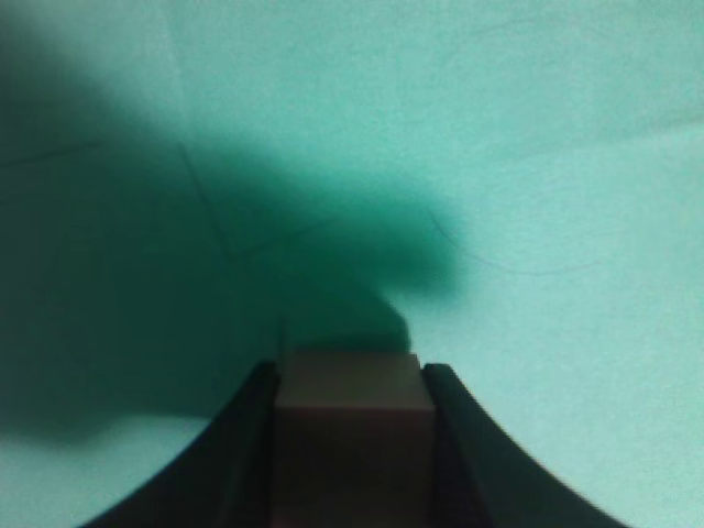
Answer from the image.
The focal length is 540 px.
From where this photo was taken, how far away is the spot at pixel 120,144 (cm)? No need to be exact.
12

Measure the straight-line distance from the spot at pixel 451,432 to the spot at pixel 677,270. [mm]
88

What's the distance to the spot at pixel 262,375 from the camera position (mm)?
108

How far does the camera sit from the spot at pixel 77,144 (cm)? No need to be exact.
12

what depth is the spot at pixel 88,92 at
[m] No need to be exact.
0.12

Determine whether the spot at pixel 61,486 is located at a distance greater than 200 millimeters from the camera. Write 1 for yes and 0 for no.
0

